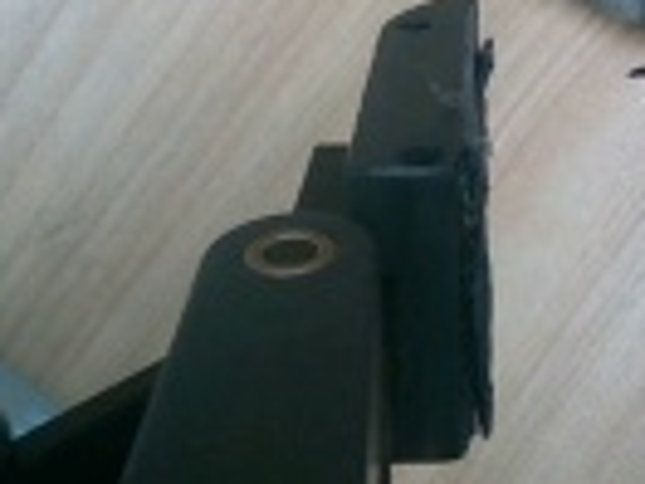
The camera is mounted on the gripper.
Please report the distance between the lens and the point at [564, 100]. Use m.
About 0.187 m.
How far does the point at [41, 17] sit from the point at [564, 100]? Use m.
They're about 0.091 m apart.
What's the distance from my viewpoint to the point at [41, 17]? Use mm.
It's 187 mm away.
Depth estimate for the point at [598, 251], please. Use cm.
That's 18.6 cm.
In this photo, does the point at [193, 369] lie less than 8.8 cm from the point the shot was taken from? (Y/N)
Y
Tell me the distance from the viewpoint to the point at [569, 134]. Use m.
Somewhere near 0.186 m.
